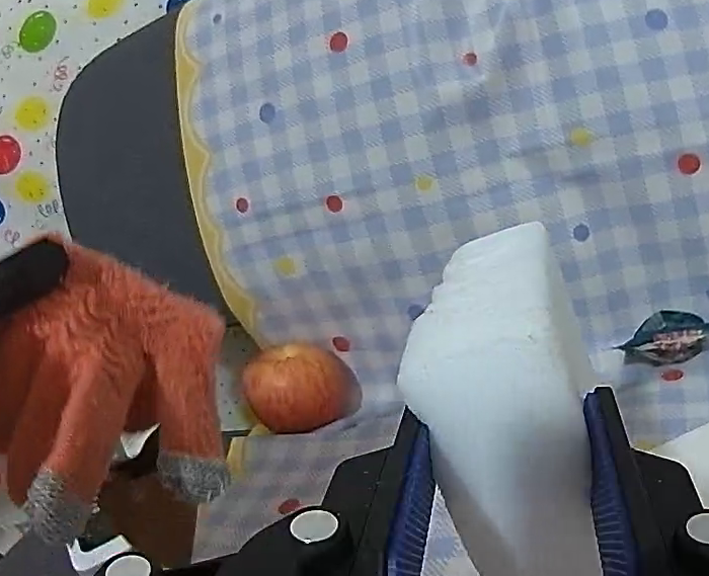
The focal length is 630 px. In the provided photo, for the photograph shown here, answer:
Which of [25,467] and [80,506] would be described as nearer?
[80,506]

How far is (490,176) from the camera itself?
1.334 feet

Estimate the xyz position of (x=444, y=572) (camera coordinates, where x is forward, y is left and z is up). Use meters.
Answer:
(0.280, -0.037, -0.139)

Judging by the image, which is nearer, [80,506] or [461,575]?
[80,506]

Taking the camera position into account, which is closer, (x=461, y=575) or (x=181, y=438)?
(x=181, y=438)

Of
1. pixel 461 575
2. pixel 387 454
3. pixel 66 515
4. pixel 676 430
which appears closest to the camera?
pixel 387 454

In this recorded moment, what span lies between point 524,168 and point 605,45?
0.327ft

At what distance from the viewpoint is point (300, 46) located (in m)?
0.440

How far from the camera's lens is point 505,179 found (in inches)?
15.93

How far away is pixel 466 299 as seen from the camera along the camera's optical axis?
0.406 ft

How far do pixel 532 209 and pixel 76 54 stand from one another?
511mm

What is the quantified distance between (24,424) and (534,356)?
19.2 centimetres

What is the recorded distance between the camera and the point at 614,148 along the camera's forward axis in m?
0.372

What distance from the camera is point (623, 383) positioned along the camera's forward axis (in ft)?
1.275

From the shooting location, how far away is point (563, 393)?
0.100 meters

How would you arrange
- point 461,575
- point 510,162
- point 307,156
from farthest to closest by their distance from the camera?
point 307,156
point 510,162
point 461,575

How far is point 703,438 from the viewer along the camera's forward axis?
0.297 metres

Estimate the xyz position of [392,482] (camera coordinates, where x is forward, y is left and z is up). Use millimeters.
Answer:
(95, -5, -30)

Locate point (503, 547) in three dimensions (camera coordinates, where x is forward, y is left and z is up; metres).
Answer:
(0.114, -0.027, -0.052)

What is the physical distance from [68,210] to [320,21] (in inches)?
12.50

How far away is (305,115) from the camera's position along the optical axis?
44.5cm

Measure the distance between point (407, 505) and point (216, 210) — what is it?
435mm

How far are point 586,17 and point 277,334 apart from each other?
1.137 ft
